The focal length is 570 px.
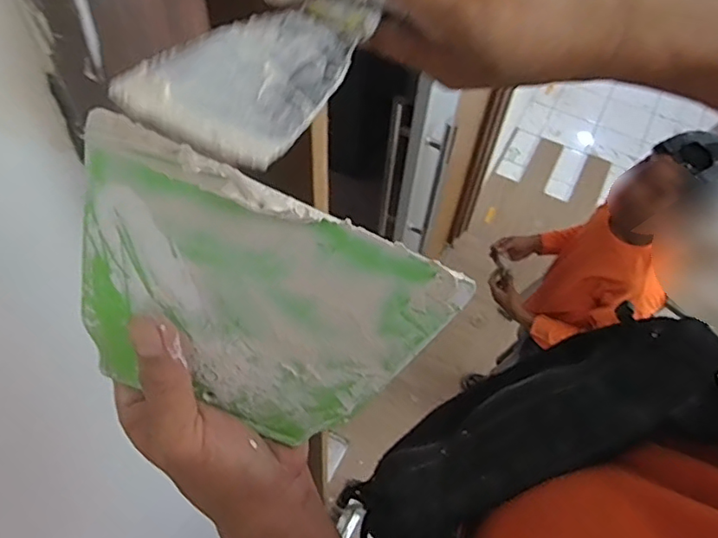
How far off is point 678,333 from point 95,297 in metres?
0.32

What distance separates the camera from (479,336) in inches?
108.87

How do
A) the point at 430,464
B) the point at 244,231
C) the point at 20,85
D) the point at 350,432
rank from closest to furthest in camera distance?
the point at 244,231
the point at 20,85
the point at 430,464
the point at 350,432

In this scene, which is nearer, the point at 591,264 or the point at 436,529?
the point at 436,529

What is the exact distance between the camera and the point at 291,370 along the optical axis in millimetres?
282

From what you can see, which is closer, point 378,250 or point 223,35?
point 223,35

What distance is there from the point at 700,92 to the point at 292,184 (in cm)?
47.8

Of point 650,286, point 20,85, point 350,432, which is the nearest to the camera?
point 20,85

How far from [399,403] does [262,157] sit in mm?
2520

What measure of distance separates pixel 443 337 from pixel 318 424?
2.46 m

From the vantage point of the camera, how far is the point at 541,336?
1672 millimetres

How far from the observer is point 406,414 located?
2585 mm

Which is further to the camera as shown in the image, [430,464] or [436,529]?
[430,464]

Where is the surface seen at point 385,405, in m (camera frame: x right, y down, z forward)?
(0.122, 0.620, 2.600)

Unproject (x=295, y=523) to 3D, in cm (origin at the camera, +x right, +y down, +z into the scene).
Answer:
(-3.4, 13.9, 31.2)

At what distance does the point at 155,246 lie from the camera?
9.93 inches

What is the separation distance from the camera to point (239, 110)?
0.609 ft

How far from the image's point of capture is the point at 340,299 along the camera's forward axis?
10.27 inches

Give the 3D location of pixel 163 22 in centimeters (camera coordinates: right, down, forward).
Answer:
(-12.8, -16.1, 37.5)

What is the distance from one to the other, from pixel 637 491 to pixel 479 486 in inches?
3.51

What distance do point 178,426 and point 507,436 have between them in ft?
0.64

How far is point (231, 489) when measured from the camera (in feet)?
0.92

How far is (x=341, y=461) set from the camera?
8.089 ft
